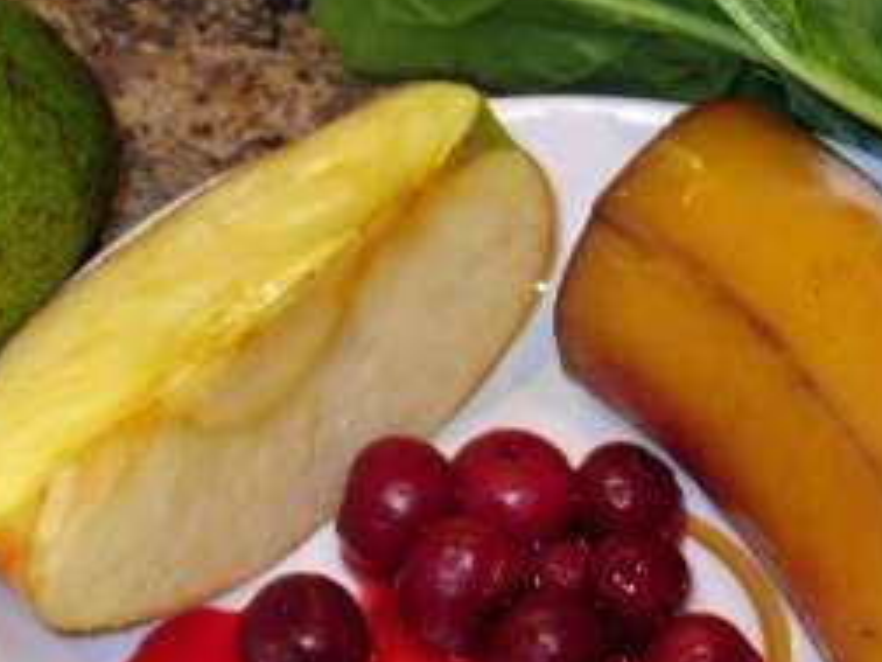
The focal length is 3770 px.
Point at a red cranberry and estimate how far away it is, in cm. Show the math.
Pixel: (393, 502)
Edges: (358, 565), (421, 443)
Size in pixels = √((421 − 358)² + (565 − 443)²) = 137 px
Actual size ≈ 1.5 cm
Depth = focal length × actual size ÷ size in pixels = 3770 × 1.5 ÷ 137 = 41.3 cm
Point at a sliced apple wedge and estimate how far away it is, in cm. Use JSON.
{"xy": [246, 359], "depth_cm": 39.6}
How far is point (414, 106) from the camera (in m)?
0.409
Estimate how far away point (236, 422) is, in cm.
39.9
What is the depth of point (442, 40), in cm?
43.1
